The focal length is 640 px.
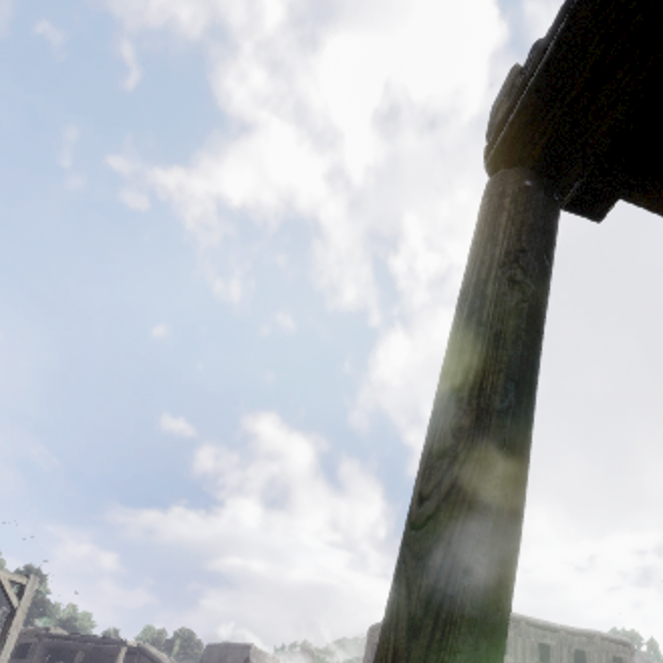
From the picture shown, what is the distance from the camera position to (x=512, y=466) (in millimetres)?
2385

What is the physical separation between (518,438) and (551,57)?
1.78 m

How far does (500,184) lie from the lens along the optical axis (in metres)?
3.30

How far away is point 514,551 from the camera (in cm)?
225

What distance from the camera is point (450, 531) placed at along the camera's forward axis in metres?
2.21

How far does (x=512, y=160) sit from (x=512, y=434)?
5.14 feet

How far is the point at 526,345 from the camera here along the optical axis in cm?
271

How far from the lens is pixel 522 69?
3.71 metres

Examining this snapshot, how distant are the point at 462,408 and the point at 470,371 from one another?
7.1 inches

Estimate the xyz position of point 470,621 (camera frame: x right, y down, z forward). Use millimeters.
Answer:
(468, 977, 2006)

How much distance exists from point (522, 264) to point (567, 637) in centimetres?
2974

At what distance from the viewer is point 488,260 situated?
3.00m

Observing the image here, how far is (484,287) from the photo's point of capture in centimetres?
290

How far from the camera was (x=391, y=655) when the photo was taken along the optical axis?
2.02 metres

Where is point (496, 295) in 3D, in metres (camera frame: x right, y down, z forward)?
(0.75, -0.16, 2.85)

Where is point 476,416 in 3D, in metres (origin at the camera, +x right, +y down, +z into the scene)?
(0.58, 0.34, 2.48)
